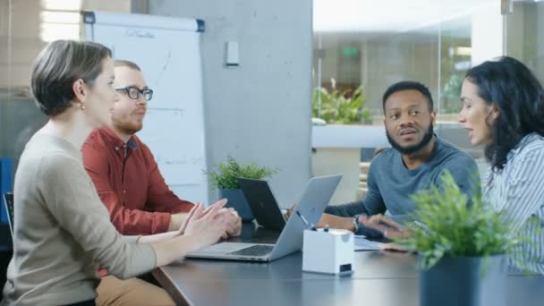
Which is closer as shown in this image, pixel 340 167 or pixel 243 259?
pixel 243 259

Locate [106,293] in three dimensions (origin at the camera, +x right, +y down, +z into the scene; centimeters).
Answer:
(-50, 42, 219)

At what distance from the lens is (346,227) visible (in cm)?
262

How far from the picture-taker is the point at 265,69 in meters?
4.80

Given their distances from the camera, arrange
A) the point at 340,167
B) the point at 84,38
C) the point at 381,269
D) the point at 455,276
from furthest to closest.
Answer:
the point at 340,167
the point at 84,38
the point at 381,269
the point at 455,276

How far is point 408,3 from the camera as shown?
6367 mm

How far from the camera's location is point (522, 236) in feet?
3.86

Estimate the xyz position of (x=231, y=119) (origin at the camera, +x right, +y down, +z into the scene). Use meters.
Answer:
(-0.27, -0.22, 4.76)

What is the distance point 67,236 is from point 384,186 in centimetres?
154

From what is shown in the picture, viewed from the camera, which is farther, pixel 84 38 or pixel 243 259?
pixel 84 38

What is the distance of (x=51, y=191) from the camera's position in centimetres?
182

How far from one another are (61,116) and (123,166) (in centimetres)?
82

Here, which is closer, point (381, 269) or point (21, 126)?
point (381, 269)

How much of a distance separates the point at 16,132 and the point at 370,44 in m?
3.32

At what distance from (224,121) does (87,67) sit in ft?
8.94

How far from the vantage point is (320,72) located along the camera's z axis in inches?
250

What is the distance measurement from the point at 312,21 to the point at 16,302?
3.44 meters

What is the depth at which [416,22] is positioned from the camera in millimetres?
6449

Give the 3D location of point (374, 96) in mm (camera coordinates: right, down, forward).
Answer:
(923, -512, 6566)

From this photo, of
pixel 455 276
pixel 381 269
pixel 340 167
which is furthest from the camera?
pixel 340 167

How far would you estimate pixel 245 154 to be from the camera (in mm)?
4793

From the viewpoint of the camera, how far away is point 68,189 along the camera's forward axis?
5.93 ft

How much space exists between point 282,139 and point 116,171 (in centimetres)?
221
